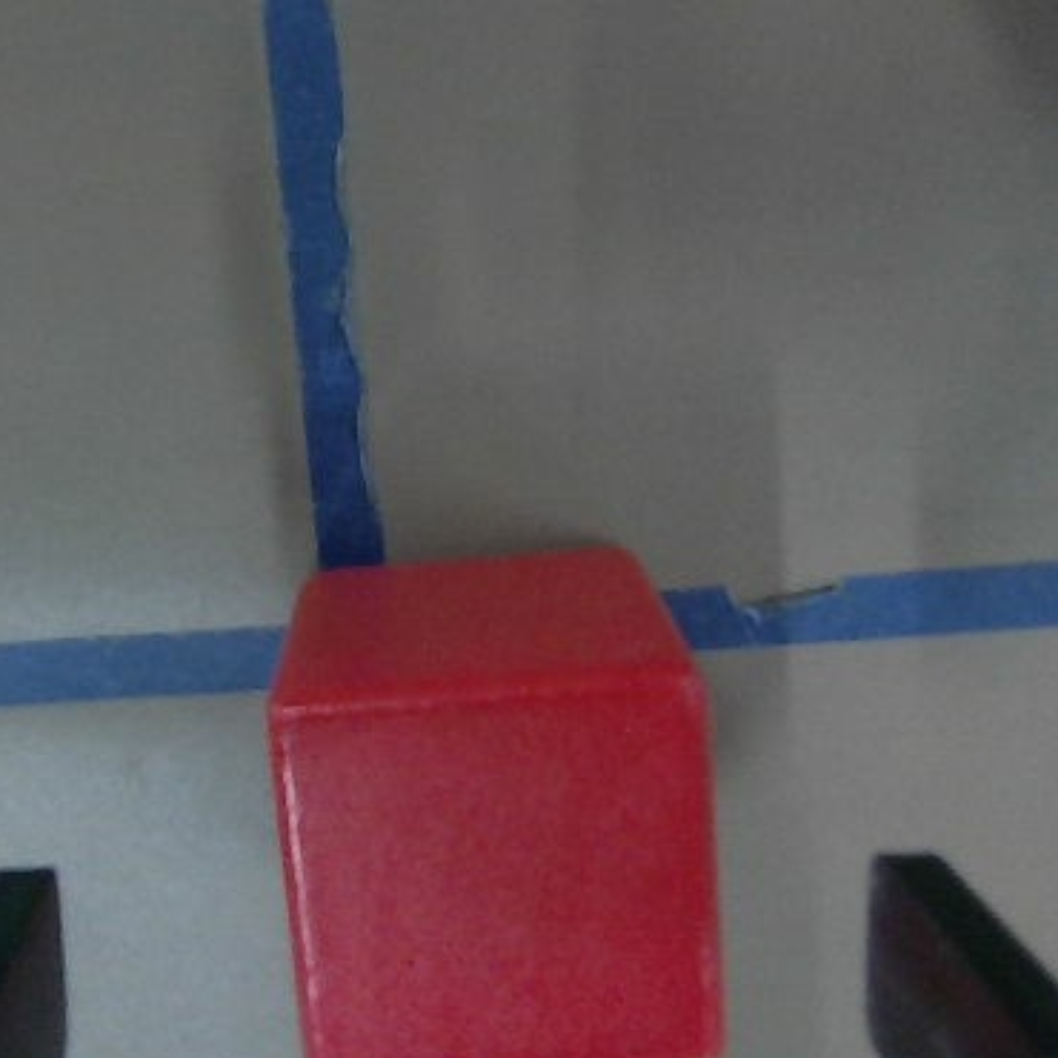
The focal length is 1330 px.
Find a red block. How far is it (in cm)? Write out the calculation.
Position in the image: (487, 724)
Edge pixels: (282, 828), (710, 802)
Size in pixels = sqrt((710 - 282)**2 + (828 - 802)**2) = 429 px
Real size ~ 4.9 cm
Distance = focal length * real size / size in pixels = 1330 * 4.9 / 429 = 15.2 cm
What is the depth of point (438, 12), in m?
0.183
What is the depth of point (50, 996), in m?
0.142
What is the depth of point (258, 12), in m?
0.184
